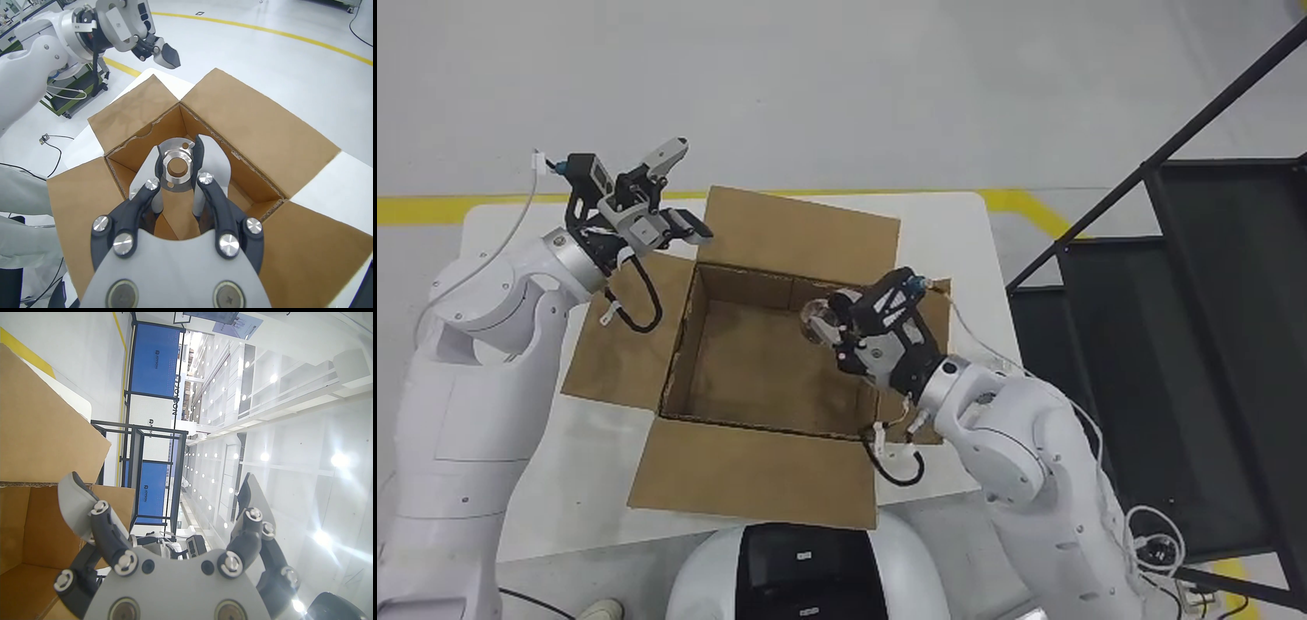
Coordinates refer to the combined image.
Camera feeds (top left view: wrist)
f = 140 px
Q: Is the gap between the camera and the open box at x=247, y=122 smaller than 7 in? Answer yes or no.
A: No.
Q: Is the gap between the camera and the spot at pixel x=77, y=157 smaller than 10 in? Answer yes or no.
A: No.
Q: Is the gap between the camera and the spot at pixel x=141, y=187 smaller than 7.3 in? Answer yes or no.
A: Yes.
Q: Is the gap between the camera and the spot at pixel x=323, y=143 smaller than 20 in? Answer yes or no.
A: Yes.
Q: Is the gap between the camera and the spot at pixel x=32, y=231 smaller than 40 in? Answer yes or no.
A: Yes.
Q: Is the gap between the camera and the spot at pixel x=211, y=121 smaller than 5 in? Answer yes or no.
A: No.
